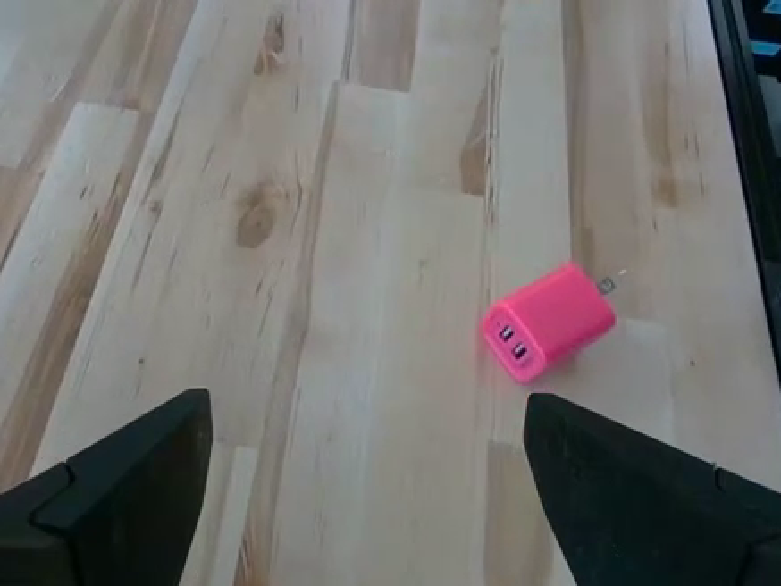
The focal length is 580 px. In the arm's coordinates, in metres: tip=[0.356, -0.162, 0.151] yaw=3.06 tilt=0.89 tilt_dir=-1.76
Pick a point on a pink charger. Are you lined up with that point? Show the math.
Pink charger: pixel (547, 322)
Where the gripper would land if it went straight down: (297, 549)
Error right in the image ~ 0.094 m
Error up in the image ~ 0.080 m
Image right, in the arm's axes = (cos(yaw), sin(yaw)) = (cos(3.06), sin(3.06)) = (-0.997, 0.082)
Image up, in the arm's axes = (-sin(yaw), cos(yaw)) = (-0.082, -0.997)
Move = error right * image right + error up * image up = 0.094 * (-0.997, 0.082) + 0.080 * (-0.082, -0.997) = (-0.100, -0.072) m
Target = tip + move = (0.356, -0.162) + (-0.100, -0.072) = (0.256, -0.234) m
Distance to move = sqrt((-0.100)**2 + (-0.072)**2) = 0.123 m
Lined up (within 0.02 m)? 0.123 >= 0.02, so no
